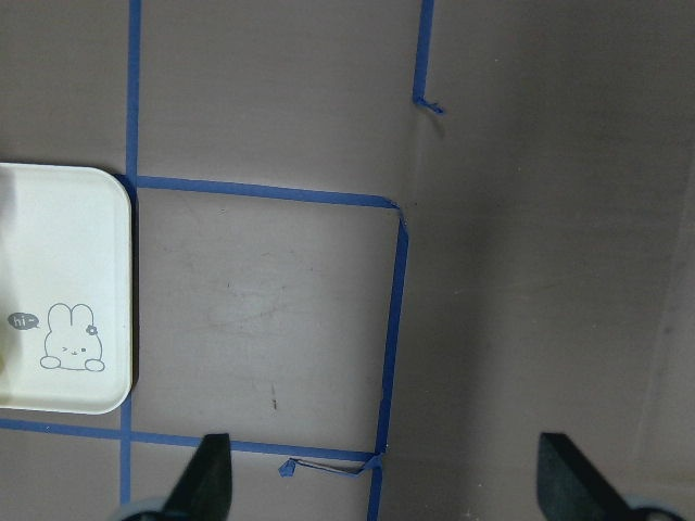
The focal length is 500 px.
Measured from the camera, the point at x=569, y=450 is 132 mm away.
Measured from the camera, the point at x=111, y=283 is 449 mm away.
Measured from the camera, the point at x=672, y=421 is 462 mm away.
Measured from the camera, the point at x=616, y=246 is 437 mm away.
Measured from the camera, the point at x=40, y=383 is 466 mm away.
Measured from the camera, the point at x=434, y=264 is 443 mm away.
